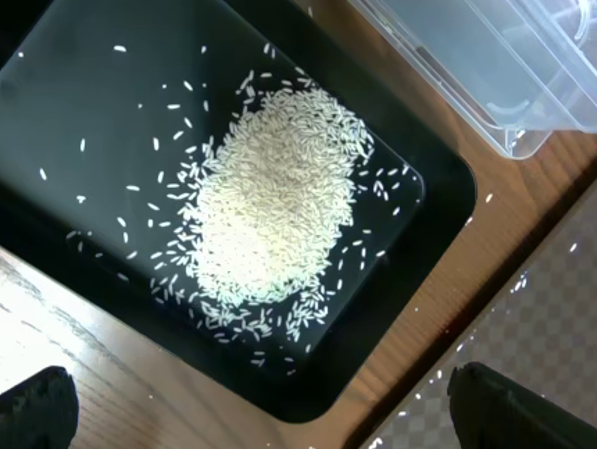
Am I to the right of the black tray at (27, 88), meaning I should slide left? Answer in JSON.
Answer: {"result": true}
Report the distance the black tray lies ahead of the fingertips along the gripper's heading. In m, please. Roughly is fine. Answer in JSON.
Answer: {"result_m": 0.18}
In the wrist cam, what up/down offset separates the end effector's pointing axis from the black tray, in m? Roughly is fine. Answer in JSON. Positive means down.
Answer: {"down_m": -0.03}
